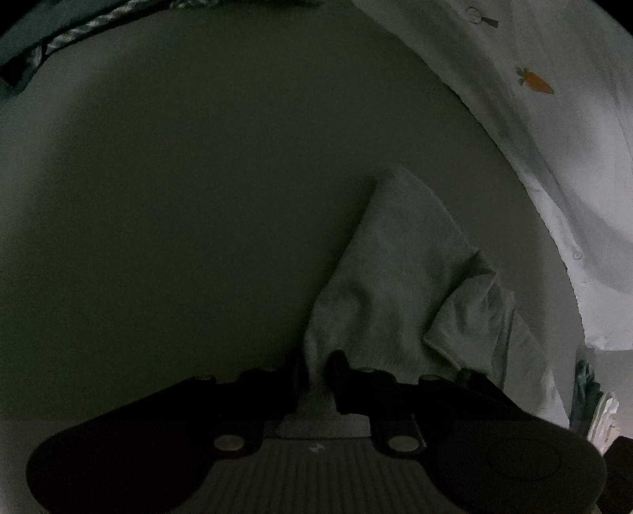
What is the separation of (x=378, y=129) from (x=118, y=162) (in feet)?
0.740

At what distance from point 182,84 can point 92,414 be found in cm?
22.4

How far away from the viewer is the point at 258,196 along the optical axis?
0.179 meters

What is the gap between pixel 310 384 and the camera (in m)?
0.153

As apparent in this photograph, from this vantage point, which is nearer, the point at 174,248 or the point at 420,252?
the point at 174,248

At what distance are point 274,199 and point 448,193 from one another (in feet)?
0.672

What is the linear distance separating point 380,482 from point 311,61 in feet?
1.045

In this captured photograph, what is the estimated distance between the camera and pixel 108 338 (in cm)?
12.4

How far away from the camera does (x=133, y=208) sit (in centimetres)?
14.0

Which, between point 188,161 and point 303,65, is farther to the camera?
point 303,65

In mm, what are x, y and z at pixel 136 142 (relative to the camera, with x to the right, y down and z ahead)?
(-113, -91, 144)

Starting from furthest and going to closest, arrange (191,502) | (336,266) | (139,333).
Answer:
(336,266) → (139,333) → (191,502)

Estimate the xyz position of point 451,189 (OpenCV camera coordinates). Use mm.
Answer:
(153, -107, 290)

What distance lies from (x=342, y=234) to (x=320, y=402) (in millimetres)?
114

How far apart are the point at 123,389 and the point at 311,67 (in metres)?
0.301

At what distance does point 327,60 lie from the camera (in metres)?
0.240

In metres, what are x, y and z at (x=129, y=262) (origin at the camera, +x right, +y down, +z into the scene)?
(-0.100, -0.012, 0.136)

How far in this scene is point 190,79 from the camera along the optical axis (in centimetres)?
16.7

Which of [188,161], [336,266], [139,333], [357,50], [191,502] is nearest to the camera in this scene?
[191,502]

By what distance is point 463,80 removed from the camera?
34.6 centimetres

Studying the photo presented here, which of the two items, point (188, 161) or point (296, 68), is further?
point (296, 68)

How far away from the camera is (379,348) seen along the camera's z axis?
17.2 cm

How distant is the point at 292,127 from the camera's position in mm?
202
